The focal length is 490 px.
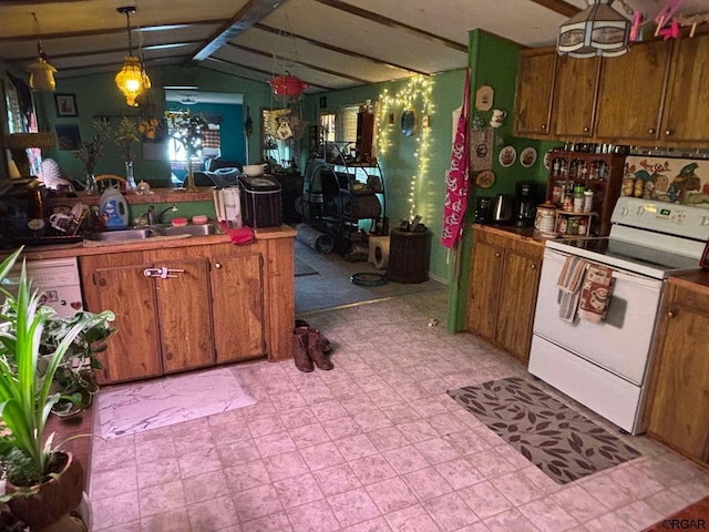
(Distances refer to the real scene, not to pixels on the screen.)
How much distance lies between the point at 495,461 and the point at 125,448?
6.07 ft

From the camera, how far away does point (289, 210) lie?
26.8 ft

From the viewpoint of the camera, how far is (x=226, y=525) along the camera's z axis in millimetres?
2004

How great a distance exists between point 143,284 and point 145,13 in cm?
219

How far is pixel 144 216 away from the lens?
332 cm

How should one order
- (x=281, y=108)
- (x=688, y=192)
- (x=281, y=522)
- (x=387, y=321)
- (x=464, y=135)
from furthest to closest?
(x=281, y=108) → (x=387, y=321) → (x=464, y=135) → (x=688, y=192) → (x=281, y=522)

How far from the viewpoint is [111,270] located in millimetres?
2869

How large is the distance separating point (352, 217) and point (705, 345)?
4.14 metres

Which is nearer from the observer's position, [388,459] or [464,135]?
[388,459]

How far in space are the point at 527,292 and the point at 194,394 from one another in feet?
7.36

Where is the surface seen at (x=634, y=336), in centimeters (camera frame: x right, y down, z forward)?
(145, 37, 256)

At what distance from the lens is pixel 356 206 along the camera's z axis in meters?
5.89

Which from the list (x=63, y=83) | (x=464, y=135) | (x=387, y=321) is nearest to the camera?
(x=464, y=135)

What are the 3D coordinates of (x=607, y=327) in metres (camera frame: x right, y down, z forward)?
(1.38, 0.34, 2.70)

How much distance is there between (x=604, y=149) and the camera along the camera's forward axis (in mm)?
3311

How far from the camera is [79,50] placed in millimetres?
4828

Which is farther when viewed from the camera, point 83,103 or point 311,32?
point 83,103

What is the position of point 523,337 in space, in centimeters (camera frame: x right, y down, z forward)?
(116, 49, 339)

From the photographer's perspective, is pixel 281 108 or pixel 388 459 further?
pixel 281 108

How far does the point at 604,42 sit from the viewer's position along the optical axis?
205cm

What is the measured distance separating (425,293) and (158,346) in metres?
2.73

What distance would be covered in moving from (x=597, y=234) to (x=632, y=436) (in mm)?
1346

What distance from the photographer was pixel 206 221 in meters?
3.44
